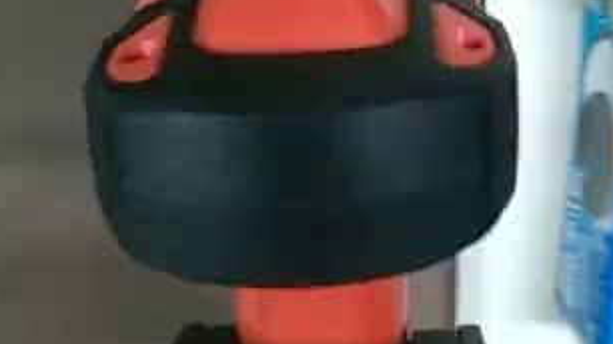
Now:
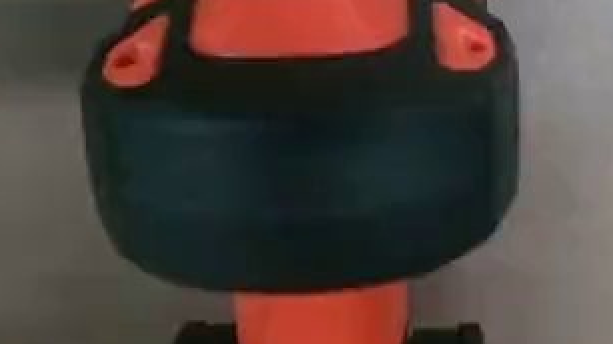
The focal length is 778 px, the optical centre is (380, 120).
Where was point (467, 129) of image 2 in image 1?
on the gripper
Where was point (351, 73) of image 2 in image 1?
on the gripper
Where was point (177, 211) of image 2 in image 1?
on the gripper
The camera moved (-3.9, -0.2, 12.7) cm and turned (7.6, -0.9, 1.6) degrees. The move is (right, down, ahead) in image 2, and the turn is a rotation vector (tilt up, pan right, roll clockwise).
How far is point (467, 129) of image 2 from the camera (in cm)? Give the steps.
Match in image 1: it moves with the camera, so can't triangulate
Estimated depth ~ 9.1 cm
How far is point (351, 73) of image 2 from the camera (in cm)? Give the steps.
Match in image 1: it moves with the camera, so can't triangulate
Estimated depth ~ 9.2 cm
